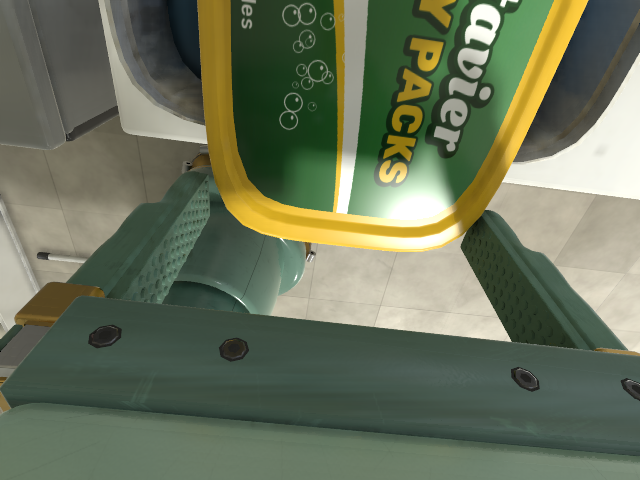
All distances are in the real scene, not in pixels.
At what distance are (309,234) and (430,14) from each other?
8.4cm

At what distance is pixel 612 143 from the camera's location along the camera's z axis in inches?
9.78

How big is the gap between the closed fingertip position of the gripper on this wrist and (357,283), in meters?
1.314

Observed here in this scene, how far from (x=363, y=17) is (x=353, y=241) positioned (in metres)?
0.078

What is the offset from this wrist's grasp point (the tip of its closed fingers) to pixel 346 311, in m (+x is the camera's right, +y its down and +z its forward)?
(0.105, 0.320, 1.383)

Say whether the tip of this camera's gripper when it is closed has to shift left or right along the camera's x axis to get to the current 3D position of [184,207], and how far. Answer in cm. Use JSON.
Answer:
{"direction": "left", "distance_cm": 5.4}

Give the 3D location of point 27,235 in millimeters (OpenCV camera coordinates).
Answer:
(-1090, -17, 1327)

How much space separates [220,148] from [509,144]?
0.330ft

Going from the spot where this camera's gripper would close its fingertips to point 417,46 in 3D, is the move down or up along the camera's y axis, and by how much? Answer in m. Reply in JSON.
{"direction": "up", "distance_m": 0.047}

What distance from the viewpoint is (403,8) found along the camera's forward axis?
102 millimetres

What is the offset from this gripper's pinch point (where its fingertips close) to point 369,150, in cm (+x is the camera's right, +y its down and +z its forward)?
(0.8, -2.0, -2.6)

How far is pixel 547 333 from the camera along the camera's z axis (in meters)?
0.099

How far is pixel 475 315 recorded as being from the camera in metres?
1.541

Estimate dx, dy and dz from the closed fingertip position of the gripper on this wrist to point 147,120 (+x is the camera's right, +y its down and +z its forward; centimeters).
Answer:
(-12.7, -7.0, 9.1)

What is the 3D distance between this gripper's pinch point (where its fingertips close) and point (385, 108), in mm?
48

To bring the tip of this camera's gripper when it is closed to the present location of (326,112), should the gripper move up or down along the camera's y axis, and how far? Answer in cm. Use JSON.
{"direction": "up", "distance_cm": 3.1}

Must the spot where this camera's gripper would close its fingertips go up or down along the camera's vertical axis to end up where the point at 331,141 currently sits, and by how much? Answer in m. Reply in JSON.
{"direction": "up", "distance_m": 0.023}

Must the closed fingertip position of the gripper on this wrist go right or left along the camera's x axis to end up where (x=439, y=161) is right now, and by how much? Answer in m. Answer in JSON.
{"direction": "right", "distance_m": 0.034}

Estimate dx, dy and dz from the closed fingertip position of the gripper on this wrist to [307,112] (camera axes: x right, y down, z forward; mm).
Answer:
(-13, -31, -33)

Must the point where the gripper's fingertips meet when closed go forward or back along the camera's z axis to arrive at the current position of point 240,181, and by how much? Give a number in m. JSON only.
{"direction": "back", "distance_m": 0.018}
